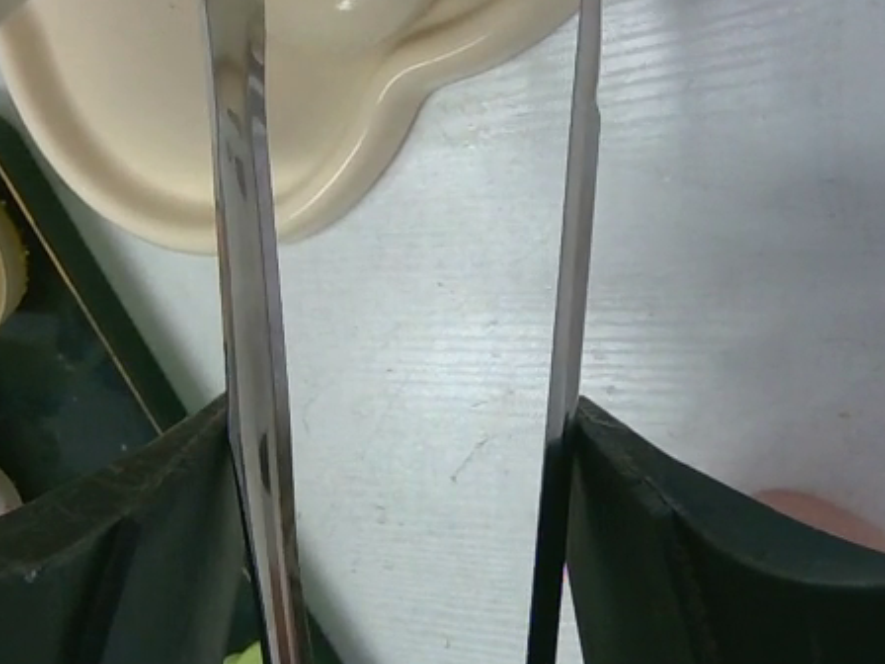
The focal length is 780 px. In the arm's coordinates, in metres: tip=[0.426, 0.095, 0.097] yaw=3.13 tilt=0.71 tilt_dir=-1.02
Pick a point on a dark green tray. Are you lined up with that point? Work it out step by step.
Dark green tray: at (66, 392)
Spot straight below the gripper: (537, 297)
Gap right in the picture ≈ -0.202 m
Gap up in the picture ≈ -0.065 m
Picture right, in the arm's axes = (cos(yaw), sin(yaw)) = (cos(3.13), sin(3.13)) = (-1.000, 0.012)
Picture up, in the arm's axes = (-sin(yaw), cos(yaw)) = (-0.012, -1.000)
Move = gap right × picture right + gap up × picture up = -0.202 × (-1.000, 0.012) + (-0.065) × (-0.012, -1.000) = (0.203, 0.063) m
Goal = tip + move = (0.426, 0.095) + (0.203, 0.063) = (0.629, 0.158) m
Distance to move = √(0.203² + 0.063²) = 0.213 m
Lined up (within 0.02 m)? 0.213 ≥ 0.02, so no
